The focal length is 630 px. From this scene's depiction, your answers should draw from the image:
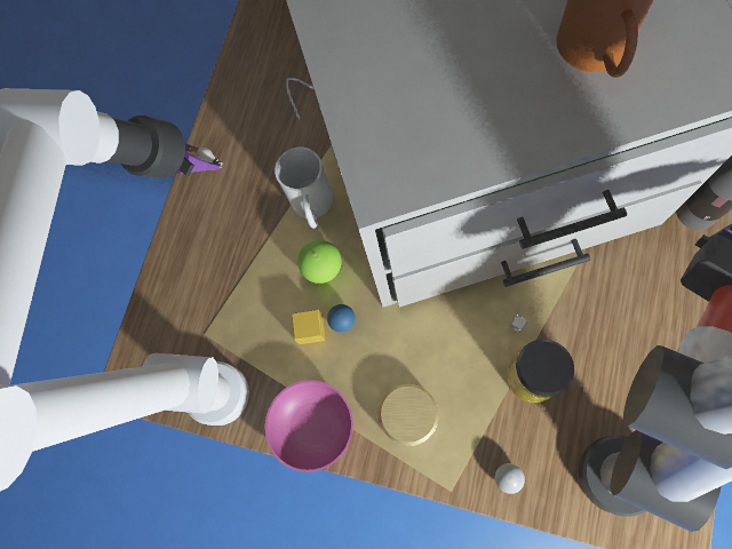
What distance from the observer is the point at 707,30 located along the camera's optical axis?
0.661 metres

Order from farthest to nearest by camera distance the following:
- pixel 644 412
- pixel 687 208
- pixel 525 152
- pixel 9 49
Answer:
1. pixel 9 49
2. pixel 687 208
3. pixel 525 152
4. pixel 644 412

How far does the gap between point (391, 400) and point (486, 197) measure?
367mm

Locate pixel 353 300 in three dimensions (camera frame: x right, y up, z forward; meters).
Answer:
(-0.019, -0.040, 0.979)

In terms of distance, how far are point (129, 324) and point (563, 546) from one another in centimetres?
124.2

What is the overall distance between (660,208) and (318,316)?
1.643 ft

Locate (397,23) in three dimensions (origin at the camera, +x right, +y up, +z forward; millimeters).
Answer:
(35, 278, 700)

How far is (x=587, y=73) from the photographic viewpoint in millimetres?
661

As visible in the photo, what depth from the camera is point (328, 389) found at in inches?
36.04

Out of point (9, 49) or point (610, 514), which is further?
point (9, 49)

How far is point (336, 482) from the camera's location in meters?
1.719

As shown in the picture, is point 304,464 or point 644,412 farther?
point 304,464

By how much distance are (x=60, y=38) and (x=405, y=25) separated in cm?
196.9

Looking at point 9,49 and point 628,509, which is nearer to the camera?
point 628,509

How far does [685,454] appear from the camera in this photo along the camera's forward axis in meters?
0.601

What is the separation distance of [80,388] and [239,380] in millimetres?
390

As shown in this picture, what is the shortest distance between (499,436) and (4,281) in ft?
2.197

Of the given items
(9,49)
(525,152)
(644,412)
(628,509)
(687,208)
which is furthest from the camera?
(9,49)

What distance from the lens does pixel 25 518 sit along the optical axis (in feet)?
5.814

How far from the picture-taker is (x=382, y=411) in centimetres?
89.4

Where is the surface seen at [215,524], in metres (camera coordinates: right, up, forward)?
(-0.409, -0.680, 1.719)

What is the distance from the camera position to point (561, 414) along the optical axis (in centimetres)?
90.4

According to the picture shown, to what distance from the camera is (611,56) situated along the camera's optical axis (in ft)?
2.062
